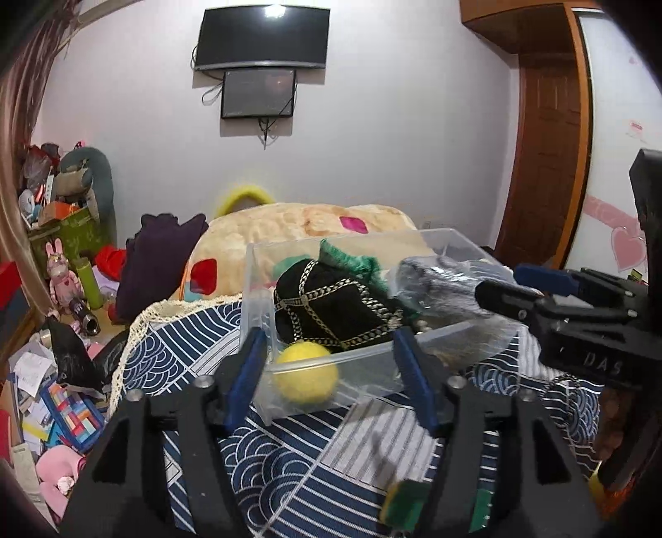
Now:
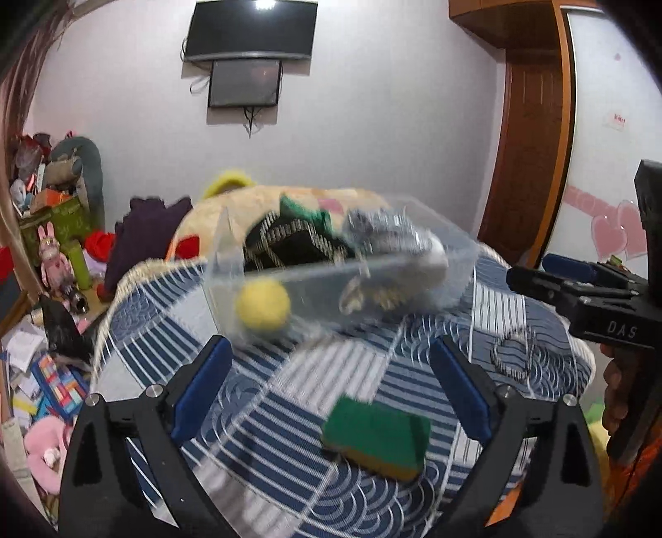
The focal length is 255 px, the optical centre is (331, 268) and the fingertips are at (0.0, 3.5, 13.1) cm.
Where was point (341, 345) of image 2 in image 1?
[393, 413]
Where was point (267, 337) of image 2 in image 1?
[312, 409]
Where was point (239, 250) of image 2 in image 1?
[268, 294]
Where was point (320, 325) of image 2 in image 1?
[369, 389]
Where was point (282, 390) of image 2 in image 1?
[332, 466]
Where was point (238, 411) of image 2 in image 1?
[286, 491]
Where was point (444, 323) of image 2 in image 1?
[492, 374]
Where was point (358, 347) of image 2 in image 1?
[410, 414]
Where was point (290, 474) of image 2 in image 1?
out of view
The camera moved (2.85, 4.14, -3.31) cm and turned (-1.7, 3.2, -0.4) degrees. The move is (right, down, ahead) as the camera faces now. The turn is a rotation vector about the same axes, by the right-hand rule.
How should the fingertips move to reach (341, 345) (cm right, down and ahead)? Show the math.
Same point in image 1: (393, 413)
Lens distortion: too large to triangulate
Depth by eye ≈ 21.3 cm
Right of the camera ≈ 0.9 cm
Down from the camera ≈ 6.7 cm
Offset = (right, down, depth) - fingertips = (0.9, 6.7, 21.3) - (0.0, 3.5, 13.1) = (0.9, 3.2, 8.2) cm
Between the fingers? no
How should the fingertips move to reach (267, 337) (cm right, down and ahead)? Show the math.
Same point in image 1: (312, 409)
Lens distortion: too large to triangulate
Depth by eye ≈ 20.7 cm
Right of the camera ≈ -5.4 cm
Down from the camera ≈ 6.0 cm
Offset = (right, down, depth) - fingertips = (-5.4, 6.0, 20.7) - (0.0, 3.5, 13.1) = (-5.4, 2.5, 7.6) cm
Between the fingers? no
